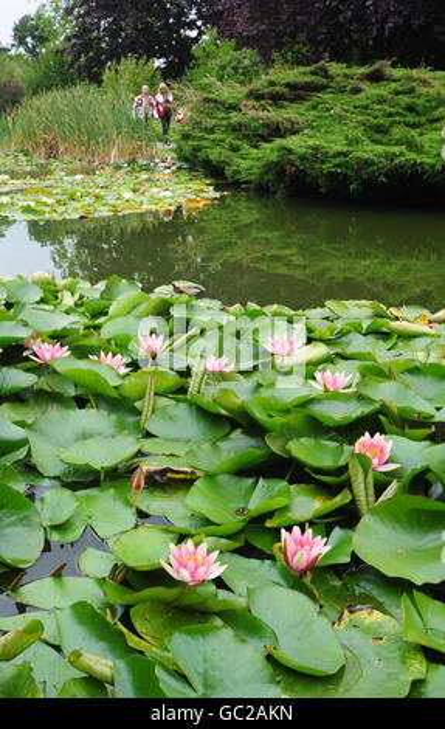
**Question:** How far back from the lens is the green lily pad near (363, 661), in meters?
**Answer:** 1.395 m

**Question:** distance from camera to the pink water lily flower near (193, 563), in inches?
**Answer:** 55.6 in

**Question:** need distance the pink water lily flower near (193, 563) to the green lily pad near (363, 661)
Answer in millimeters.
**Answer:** 338 mm

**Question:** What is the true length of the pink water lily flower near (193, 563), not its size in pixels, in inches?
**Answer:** 4.5 in

